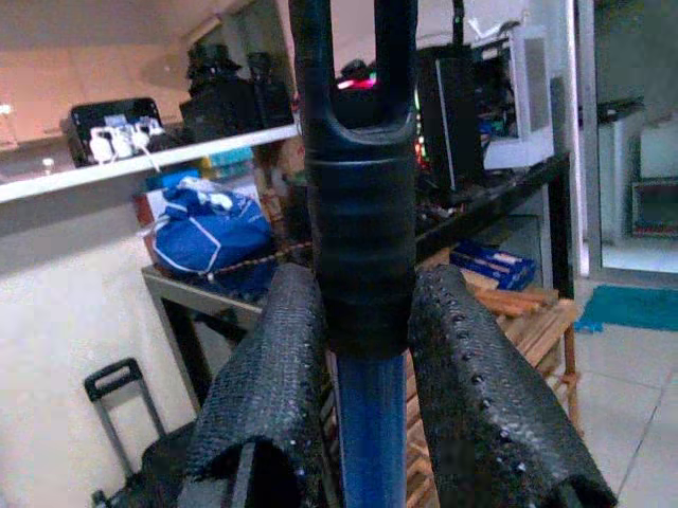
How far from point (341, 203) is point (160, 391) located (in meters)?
1.454

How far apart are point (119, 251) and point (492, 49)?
50.82 inches

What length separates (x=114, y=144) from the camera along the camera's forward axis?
4.602ft

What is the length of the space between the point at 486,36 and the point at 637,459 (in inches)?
49.11

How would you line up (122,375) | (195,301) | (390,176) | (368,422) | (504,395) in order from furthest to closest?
(122,375) > (195,301) > (368,422) > (390,176) > (504,395)

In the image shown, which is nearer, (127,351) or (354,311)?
(354,311)

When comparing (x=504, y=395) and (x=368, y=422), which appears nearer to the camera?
(x=504, y=395)

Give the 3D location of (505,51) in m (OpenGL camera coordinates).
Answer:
(0.509, 0.606, -1.282)

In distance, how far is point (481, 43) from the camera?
1307mm

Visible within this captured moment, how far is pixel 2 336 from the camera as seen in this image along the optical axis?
1103 mm

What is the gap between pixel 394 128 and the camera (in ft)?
0.271

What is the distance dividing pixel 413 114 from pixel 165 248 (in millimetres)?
1064

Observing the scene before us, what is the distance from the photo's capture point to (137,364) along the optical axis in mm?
1273

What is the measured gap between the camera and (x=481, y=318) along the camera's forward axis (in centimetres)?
7.7

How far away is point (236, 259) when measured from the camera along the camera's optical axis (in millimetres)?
1044

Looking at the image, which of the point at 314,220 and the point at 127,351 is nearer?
the point at 314,220

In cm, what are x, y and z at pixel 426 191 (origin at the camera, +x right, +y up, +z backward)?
(23.1, 15.6, -111.2)

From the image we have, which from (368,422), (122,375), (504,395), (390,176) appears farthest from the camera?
(122,375)

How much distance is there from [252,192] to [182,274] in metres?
0.378

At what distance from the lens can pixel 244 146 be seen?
124.3 centimetres

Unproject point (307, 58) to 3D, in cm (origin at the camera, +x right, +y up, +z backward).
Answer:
(-0.6, 3.5, -7.7)

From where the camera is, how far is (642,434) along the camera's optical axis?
1126 mm
